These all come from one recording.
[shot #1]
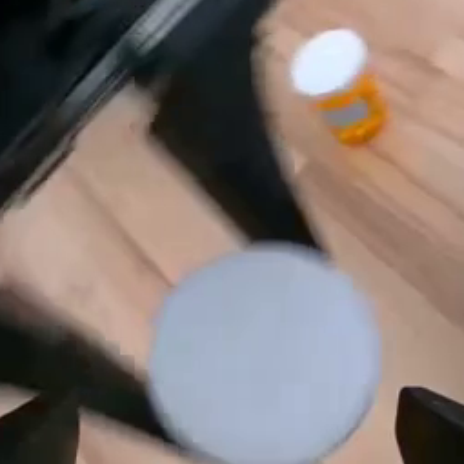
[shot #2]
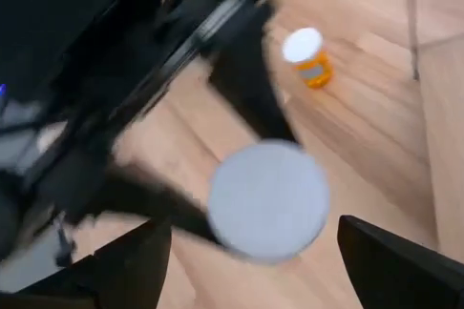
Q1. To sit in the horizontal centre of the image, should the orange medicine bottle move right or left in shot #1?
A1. left

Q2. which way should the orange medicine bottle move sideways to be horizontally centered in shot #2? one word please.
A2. left

